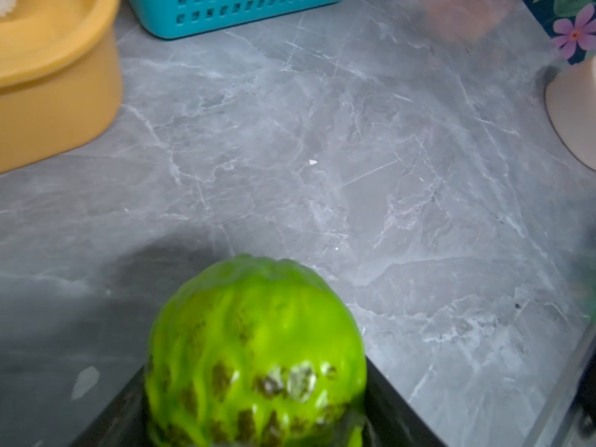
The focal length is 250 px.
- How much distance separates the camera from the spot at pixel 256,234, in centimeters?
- 15.6 centimeters
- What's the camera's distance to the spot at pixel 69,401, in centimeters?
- 9.8 centimeters
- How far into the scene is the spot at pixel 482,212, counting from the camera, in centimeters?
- 25.1 centimeters
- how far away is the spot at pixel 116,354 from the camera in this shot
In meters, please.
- 0.110 meters
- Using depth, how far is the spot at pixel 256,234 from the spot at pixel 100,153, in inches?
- 4.0 inches
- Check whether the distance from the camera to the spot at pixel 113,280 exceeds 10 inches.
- no
